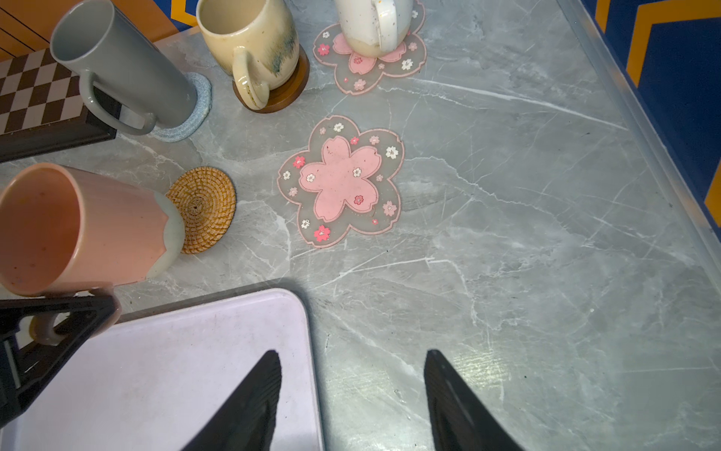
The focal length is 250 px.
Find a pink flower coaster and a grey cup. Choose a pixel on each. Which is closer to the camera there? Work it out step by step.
Pink flower coaster: at (334, 177), depth ≈ 30.0 cm
Grey cup: at (103, 52), depth ≈ 25.7 cm
Comparison: 25.7 < 30.0
Closer to the camera: grey cup
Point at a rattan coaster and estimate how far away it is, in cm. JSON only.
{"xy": [201, 193], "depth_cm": 32.7}
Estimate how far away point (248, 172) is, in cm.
32.7
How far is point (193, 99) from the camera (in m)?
0.36
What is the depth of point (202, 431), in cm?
6.1
